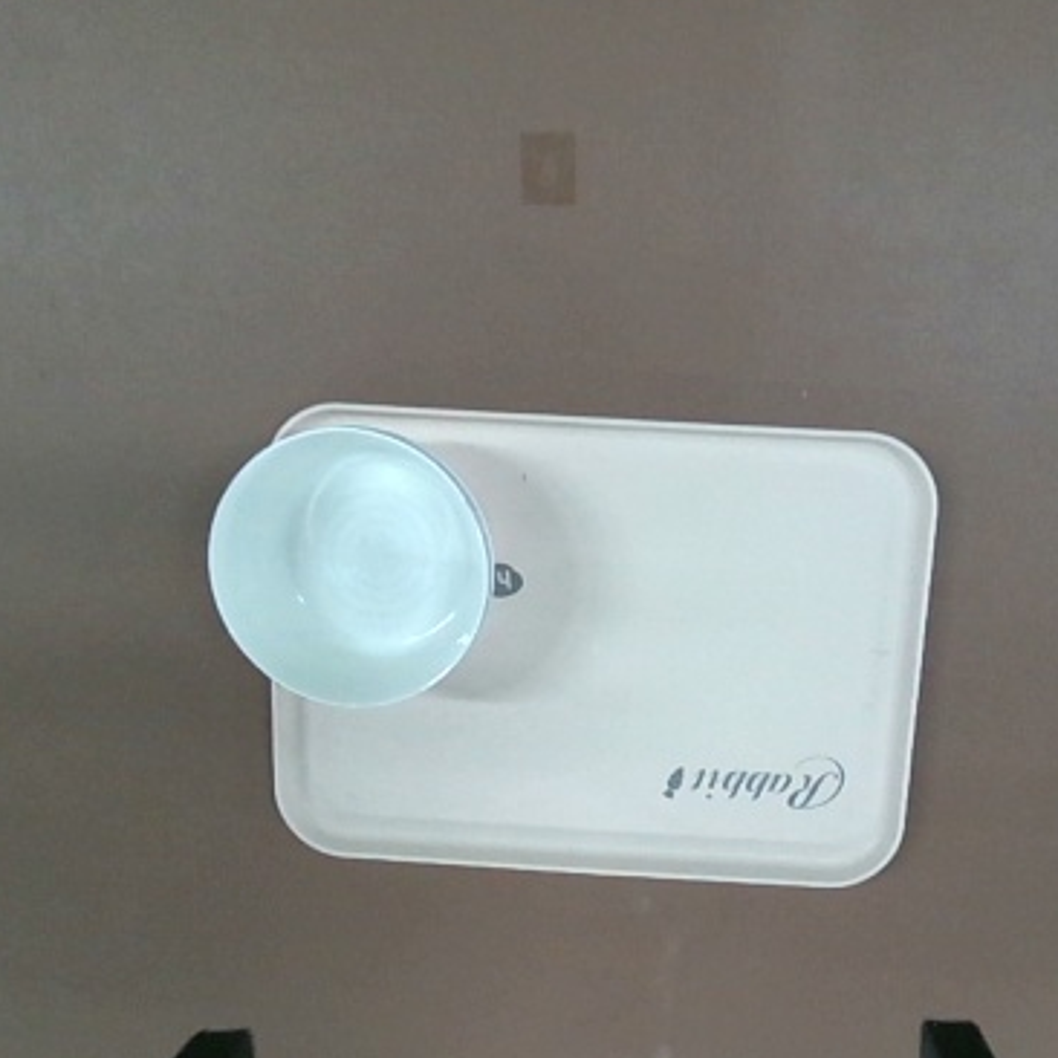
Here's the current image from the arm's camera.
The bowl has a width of 12cm.
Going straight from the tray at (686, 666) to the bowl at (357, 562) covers 16cm.
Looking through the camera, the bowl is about 51cm away.
